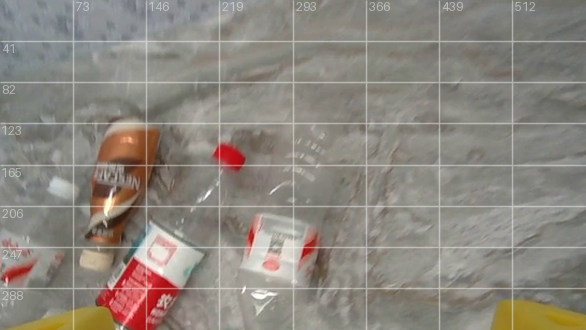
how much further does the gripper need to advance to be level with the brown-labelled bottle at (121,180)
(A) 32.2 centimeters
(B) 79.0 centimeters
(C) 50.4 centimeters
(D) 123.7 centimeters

A

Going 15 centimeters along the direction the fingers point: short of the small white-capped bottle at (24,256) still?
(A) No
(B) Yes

B

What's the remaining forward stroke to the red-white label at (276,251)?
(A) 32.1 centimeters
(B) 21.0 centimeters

B

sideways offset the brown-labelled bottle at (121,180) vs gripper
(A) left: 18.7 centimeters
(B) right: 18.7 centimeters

A

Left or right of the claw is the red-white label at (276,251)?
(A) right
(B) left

B

